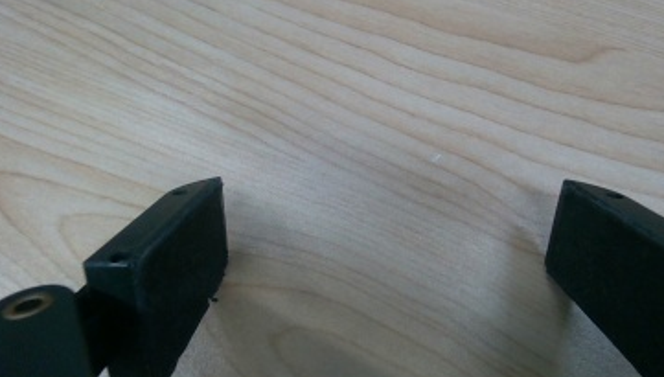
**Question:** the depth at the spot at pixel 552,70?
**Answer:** 12.7 cm

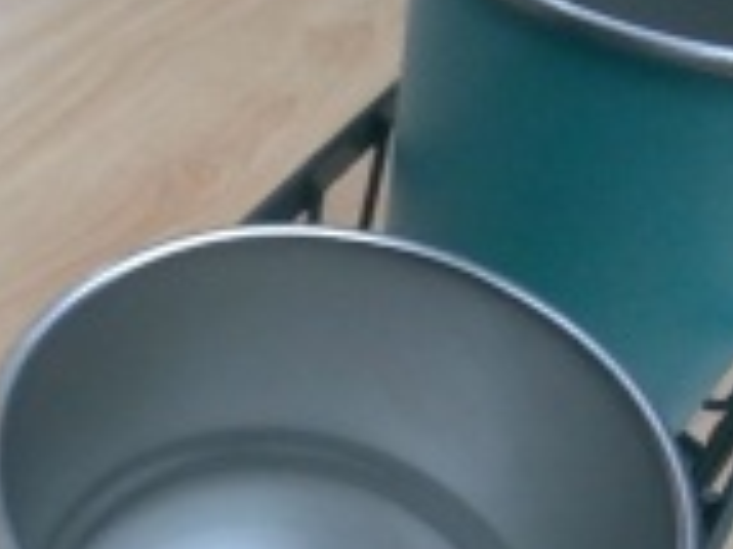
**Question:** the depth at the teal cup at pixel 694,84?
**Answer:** 14.6 cm

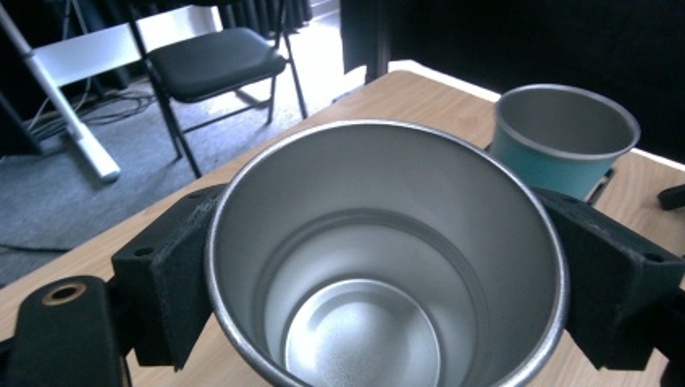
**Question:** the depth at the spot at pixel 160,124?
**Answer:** 165.0 cm

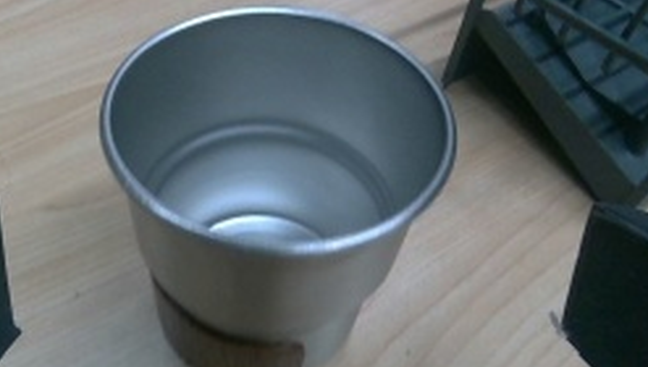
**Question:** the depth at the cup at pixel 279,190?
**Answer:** 19.7 cm

